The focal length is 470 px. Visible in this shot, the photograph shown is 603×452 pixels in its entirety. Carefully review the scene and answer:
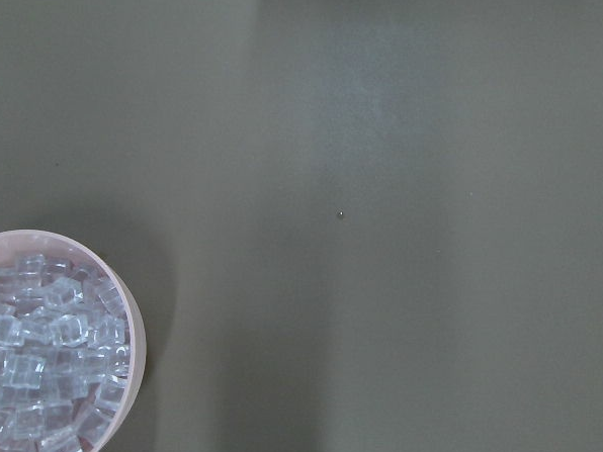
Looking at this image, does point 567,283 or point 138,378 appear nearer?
point 138,378

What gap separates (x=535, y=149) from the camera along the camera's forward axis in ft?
1.474

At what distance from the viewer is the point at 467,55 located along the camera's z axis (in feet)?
1.567

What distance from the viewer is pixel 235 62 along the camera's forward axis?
0.498 m

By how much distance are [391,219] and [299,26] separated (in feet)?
0.760

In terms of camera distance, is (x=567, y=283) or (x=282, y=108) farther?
(x=282, y=108)

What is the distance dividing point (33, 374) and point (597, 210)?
0.504m

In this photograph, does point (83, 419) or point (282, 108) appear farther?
point (282, 108)

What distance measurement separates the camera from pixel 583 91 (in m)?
0.458

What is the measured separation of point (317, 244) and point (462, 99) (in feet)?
0.672

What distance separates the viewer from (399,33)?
1.608 ft

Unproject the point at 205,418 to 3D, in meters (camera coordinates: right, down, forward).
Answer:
(-0.086, 0.173, 0.418)

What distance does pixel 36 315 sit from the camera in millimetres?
390

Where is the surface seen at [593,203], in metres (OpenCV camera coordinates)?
(0.268, -0.020, 0.433)

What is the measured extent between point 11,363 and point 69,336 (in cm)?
4.6

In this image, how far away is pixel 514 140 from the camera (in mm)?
453

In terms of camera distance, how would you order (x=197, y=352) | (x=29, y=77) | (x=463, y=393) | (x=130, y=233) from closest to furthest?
(x=463, y=393) < (x=197, y=352) < (x=130, y=233) < (x=29, y=77)

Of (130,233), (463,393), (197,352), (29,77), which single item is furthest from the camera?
(29,77)

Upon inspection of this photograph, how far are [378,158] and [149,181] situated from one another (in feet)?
0.762

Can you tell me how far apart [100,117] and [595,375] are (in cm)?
53.3

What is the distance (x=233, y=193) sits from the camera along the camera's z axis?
46.5 cm

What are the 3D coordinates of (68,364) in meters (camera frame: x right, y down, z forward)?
(-0.189, 0.113, 0.376)

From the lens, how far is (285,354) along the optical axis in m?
0.425
